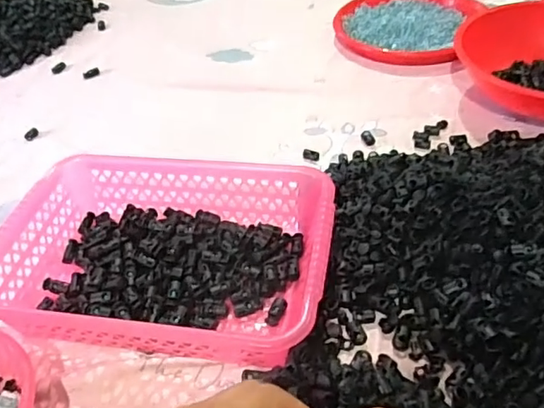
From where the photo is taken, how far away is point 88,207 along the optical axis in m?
0.60

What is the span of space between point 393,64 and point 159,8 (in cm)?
51.5

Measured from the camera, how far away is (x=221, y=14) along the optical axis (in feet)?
3.39

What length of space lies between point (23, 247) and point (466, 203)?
0.42 m

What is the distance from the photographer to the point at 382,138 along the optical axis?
694 millimetres

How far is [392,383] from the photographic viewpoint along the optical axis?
42.0 centimetres

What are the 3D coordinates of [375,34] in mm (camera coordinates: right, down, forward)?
(169, -277, 883)

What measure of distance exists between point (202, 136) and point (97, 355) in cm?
35.3

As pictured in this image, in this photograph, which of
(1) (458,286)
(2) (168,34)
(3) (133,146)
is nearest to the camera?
(1) (458,286)

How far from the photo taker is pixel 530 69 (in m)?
0.74

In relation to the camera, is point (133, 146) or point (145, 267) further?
point (133, 146)

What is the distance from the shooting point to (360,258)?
0.52m

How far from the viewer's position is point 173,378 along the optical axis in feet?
1.51

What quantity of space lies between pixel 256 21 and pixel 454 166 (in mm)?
587

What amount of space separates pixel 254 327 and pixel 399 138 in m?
0.33

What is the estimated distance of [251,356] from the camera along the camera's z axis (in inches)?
17.06

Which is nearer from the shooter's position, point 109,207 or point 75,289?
point 75,289

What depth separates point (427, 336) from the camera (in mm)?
462

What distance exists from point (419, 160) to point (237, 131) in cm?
26.9

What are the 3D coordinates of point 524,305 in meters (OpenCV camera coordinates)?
(0.207, 0.083, 0.447)

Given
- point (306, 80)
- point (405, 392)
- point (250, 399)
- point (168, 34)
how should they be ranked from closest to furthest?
point (250, 399), point (405, 392), point (306, 80), point (168, 34)

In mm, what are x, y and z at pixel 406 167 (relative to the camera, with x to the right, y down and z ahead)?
(142, -39, 573)
